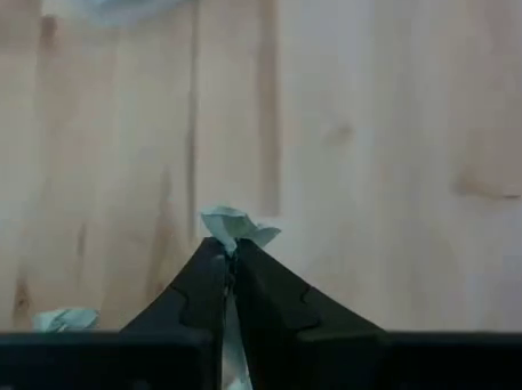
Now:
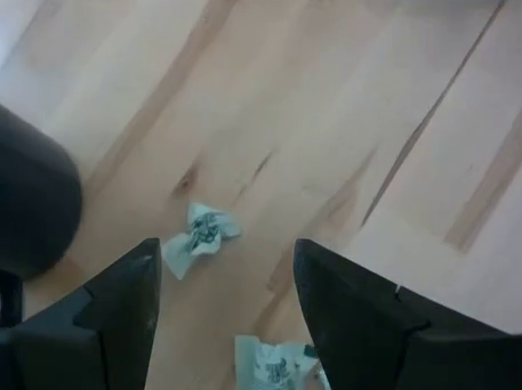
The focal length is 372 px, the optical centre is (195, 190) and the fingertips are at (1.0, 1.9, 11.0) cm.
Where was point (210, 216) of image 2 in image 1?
[58, 320]
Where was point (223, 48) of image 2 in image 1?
out of view
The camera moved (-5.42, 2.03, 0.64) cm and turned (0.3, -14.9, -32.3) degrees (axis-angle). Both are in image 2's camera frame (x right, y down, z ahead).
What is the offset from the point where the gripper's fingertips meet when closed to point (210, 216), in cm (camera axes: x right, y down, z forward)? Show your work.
In image 1: (58, 320)
Lens distortion: small
With the camera's turn undone = (58, 320) rotated by (-0.3, 14.9, 32.3) degrees = (112, 251)
Shift in x = 112 - 210 = -98 px
Pixels from centre = 112 - 195 = -83 px
Depth = (focal length × move right - pixels from centre × move ahead) / shift = (372 × (-5.42) - (-83) × 0.64) / (-98) = (-2016.24 - (-53.12)) / (-98) = -1963.12 / (-98) = 20.0 cm
Right of the camera = (x - centre x) × depth / focal length = (210 - 195) × 20.0 / 372 = 0.8 cm
Down from the camera = (y - centre y) × depth / focal length = (216 - 190) × 20.0 / 372 = 1.4 cm
Offset = (right, down, depth) - fingertips = (0.8, 1.4, 20.0) - (1.0, 1.9, 11.0) = (-0.2, -0.5, 9.0) cm
Between the fingers? no
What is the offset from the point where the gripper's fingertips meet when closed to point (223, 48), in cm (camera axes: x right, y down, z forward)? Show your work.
In image 1: out of view, so can't triangulate
Depth ≈ 23.1 cm
Right of the camera = (x - centre x) × depth / focal length = (223 - 195) × 23.1 / 372 = 1.7 cm
Down from the camera = (y - centre y) × depth / focal length = (48 - 190) × 23.1 / 372 = -8.8 cm
Offset = (right, down, depth) - fingertips = (1.7, -8.8, 23.1) - (1.0, 1.9, 11.0) = (0.7, -10.7, 12.1) cm
Between the fingers? no
